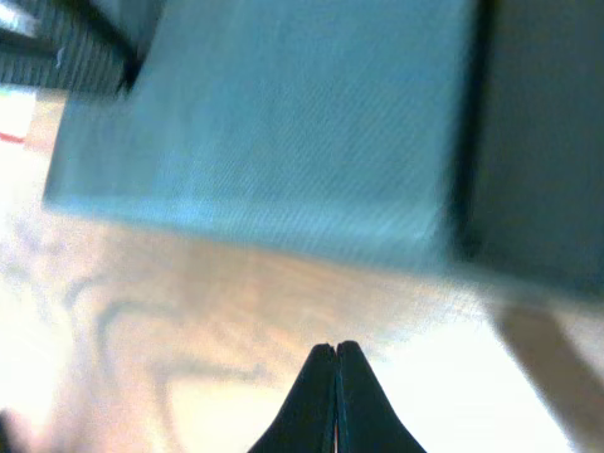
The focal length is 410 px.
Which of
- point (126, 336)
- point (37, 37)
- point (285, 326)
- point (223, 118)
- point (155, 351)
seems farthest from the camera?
point (126, 336)

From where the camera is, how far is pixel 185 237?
26.4 cm

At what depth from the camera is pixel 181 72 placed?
0.089 m

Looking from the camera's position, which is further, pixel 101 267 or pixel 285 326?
pixel 101 267

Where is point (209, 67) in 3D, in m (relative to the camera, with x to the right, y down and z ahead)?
(-0.018, -0.031, 0.079)

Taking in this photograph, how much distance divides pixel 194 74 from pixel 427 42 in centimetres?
5.7

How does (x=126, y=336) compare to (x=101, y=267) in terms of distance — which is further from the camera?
(x=101, y=267)

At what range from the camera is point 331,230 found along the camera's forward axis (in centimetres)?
4.4

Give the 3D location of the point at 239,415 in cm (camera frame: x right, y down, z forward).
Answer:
(-2.9, 8.9, 19.4)

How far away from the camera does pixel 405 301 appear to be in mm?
141

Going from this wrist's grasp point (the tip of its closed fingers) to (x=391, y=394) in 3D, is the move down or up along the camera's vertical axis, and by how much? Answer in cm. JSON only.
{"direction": "down", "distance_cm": 2.3}

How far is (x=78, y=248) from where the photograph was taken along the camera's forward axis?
42.2cm

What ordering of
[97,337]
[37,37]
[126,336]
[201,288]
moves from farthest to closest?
1. [97,337]
2. [126,336]
3. [201,288]
4. [37,37]

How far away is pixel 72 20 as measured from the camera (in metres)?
0.099

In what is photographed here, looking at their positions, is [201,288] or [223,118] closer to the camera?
[223,118]

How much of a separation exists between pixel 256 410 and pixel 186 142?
0.145 meters

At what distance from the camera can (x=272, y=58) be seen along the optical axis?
6.3 cm

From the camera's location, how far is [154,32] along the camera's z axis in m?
0.109

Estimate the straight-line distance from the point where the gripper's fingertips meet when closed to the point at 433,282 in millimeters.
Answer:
57

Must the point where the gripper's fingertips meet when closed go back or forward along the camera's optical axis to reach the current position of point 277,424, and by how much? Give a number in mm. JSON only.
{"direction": "back", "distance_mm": 32}

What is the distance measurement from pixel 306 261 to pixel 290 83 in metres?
0.128

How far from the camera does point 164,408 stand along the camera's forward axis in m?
0.244

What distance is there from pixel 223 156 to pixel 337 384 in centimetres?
4.5

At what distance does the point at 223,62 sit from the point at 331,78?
0.108 ft

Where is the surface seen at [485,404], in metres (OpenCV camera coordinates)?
(0.053, 0.052, 0.115)

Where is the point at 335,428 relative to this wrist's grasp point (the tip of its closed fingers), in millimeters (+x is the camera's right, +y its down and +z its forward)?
(-1, -1, -27)

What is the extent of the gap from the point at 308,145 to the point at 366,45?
1.3 cm
